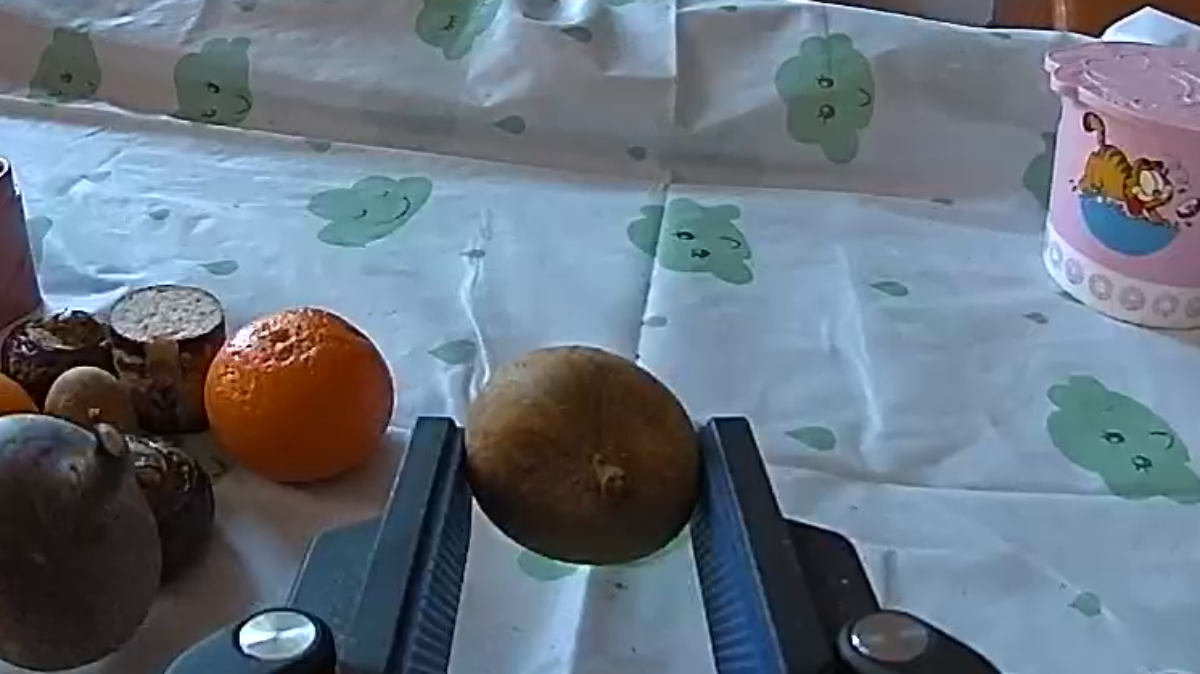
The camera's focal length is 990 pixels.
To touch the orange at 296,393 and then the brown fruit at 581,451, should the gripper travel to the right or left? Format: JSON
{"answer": "right"}
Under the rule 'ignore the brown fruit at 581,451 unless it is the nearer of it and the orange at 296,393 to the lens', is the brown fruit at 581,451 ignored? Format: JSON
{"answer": "no"}
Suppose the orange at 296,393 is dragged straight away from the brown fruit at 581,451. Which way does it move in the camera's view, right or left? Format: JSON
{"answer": "left"}
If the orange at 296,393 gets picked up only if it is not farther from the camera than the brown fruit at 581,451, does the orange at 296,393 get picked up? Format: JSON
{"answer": "no"}
